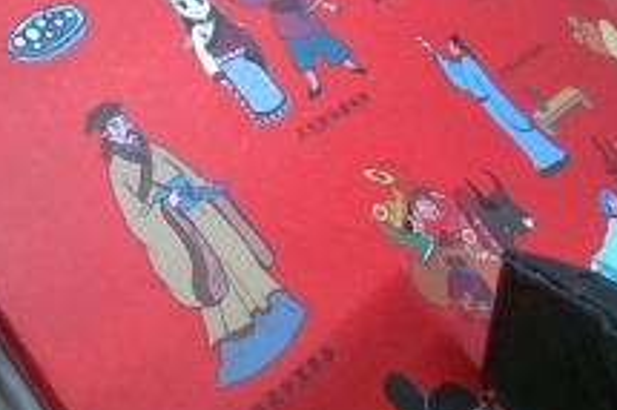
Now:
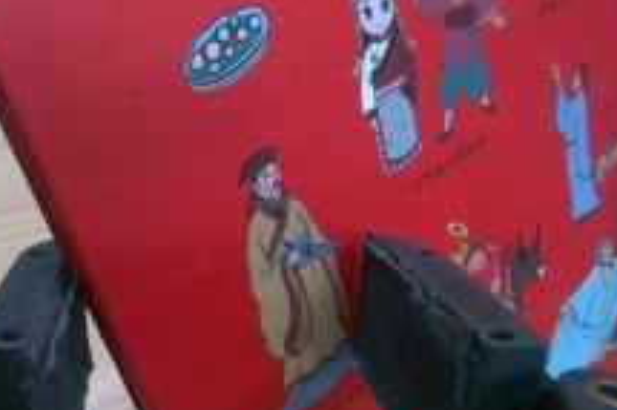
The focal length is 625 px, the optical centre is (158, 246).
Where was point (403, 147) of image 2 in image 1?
moved
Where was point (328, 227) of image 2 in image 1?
moved
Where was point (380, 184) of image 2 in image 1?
moved
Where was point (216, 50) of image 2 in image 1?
moved
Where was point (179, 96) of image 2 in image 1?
moved
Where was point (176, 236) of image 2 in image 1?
moved
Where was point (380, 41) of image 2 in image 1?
moved
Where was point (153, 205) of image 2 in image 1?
moved
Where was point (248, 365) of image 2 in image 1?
moved
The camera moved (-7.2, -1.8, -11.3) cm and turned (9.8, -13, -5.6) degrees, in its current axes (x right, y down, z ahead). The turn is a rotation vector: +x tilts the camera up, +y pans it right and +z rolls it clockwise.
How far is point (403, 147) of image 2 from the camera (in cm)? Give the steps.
In image 1: it moved, so can't triangulate
Depth ≈ 10.0 cm
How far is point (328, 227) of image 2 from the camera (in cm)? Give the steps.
In image 1: it moved, so can't triangulate
Depth ≈ 9.5 cm
